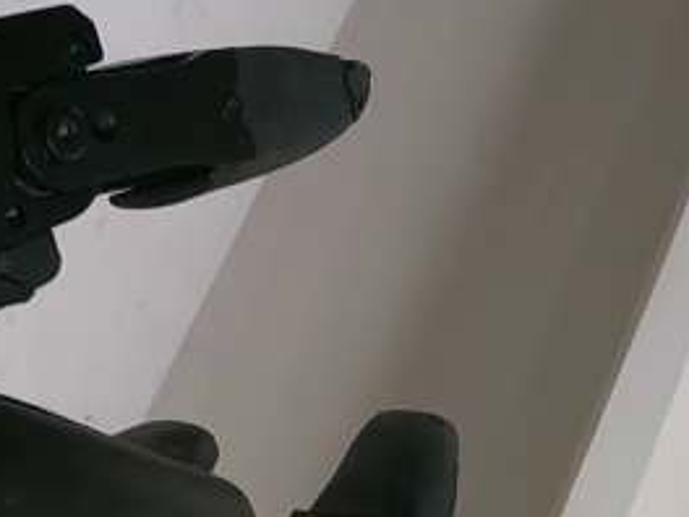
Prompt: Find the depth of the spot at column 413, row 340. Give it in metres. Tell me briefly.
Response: Maybe 0.644m.

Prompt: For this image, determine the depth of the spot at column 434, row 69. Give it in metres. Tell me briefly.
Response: 0.688m from the camera.

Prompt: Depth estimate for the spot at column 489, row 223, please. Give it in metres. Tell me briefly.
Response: The spot at column 489, row 223 sits about 0.663m away.

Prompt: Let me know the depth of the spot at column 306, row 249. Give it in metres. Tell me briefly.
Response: I'd say 0.659m.

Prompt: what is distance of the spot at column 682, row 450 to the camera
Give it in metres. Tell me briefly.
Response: Looks like 0.623m.

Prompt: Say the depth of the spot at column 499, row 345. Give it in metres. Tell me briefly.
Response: About 0.622m.

